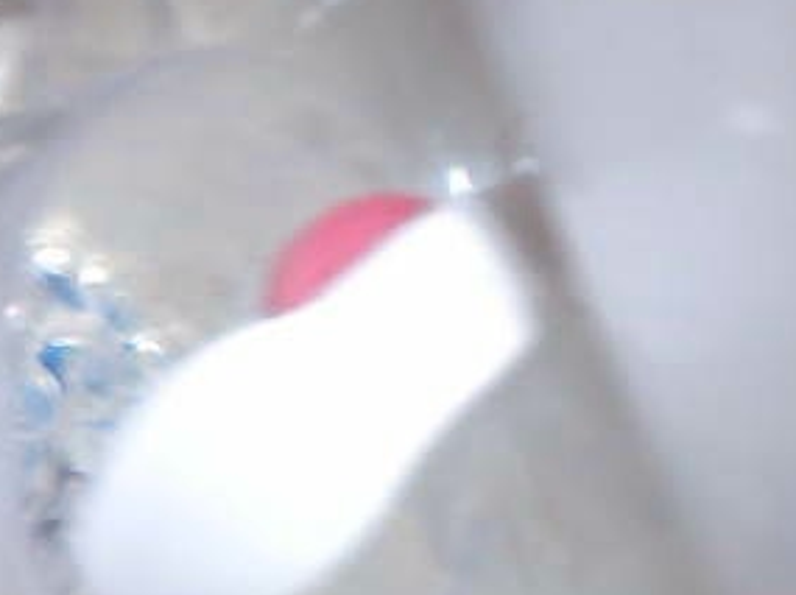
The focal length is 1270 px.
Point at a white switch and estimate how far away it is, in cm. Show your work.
Location: (303, 423)
Edge pixels: (238, 330), (369, 538)
Apparent size = √((369 − 238)² + (538 − 330)²) = 246 px
Real size ≈ 2.1 cm
Distance = focal length × real size ÷ apparent size = 1270 × 2.1 ÷ 246 = 10.8 cm
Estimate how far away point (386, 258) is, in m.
0.109
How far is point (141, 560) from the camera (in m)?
0.098
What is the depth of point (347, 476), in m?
0.104
